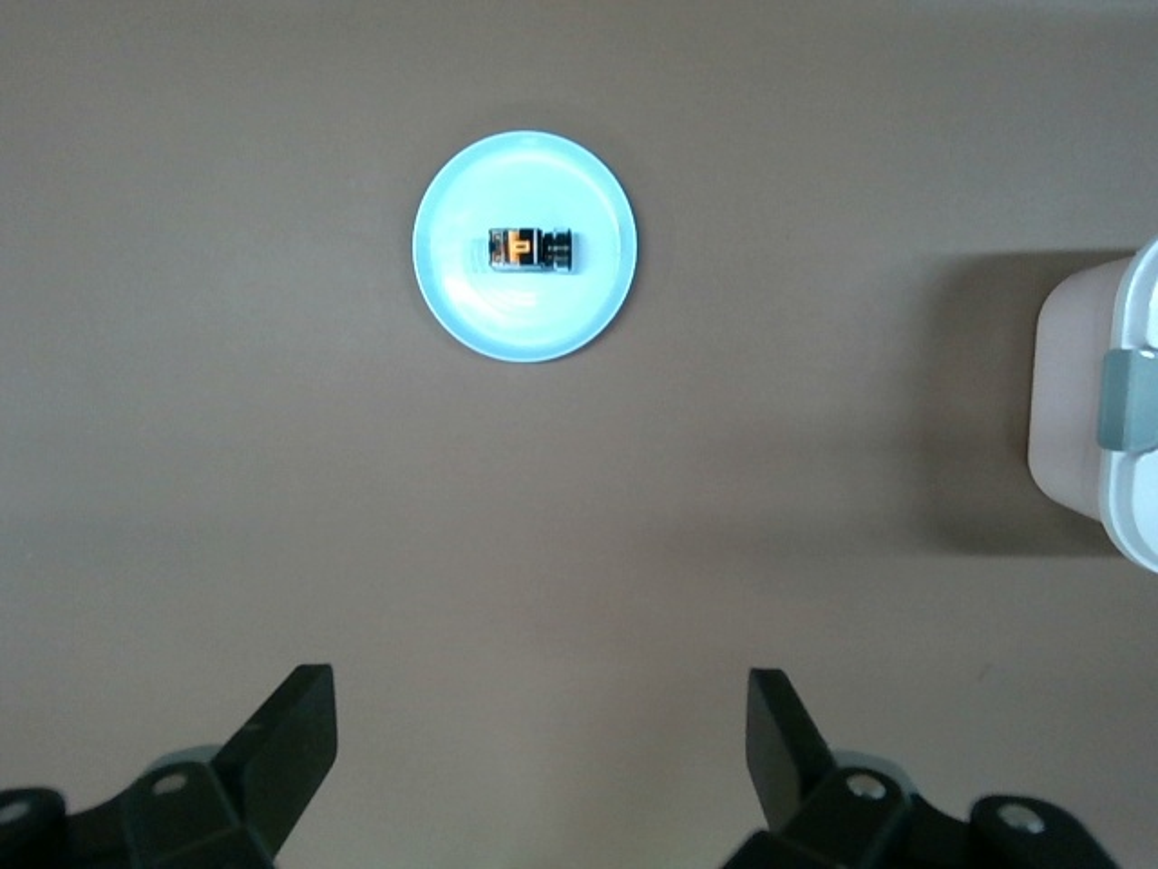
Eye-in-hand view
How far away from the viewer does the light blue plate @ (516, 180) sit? 0.583 m, roughly.
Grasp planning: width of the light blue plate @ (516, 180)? About 0.185 m.
